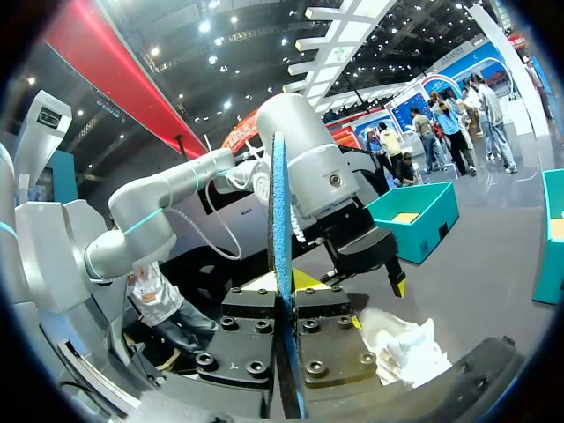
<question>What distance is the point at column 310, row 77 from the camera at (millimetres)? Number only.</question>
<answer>6314</answer>
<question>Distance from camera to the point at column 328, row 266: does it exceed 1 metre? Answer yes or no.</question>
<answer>no</answer>
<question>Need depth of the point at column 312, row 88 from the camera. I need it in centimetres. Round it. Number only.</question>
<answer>685</answer>
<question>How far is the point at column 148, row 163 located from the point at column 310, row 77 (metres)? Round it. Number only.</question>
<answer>7.32</answer>
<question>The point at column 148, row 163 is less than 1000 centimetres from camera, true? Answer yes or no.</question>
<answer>yes</answer>
